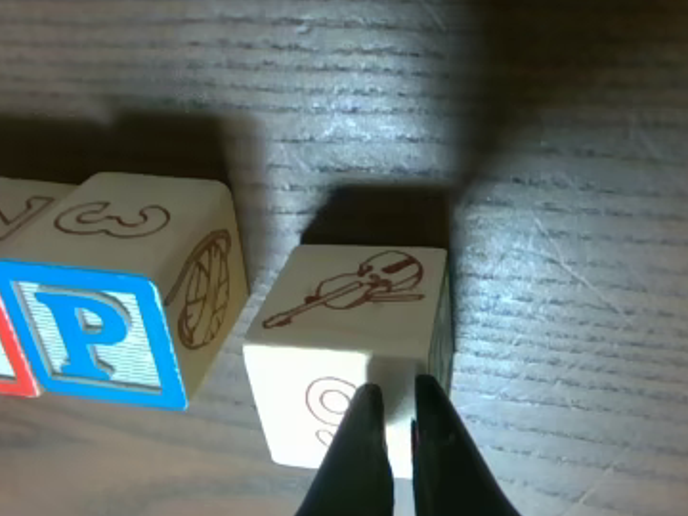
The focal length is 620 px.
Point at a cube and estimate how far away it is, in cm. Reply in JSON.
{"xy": [123, 285], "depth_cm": 9.7}
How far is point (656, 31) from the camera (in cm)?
9.1
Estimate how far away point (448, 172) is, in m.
0.11
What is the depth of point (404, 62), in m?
0.10
